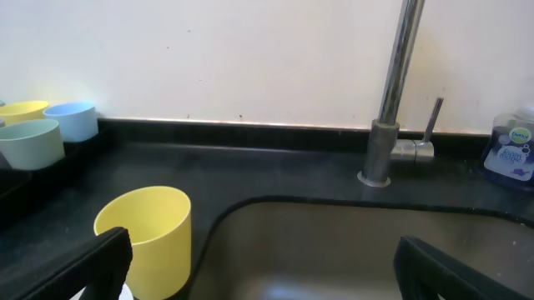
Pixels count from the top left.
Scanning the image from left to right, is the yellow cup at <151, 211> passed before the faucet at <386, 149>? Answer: Yes.
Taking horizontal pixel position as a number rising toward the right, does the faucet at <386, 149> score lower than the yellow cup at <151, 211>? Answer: No.
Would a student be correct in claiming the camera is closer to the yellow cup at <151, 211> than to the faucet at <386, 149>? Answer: Yes.
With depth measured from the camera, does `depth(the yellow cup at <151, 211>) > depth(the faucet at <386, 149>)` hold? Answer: No.
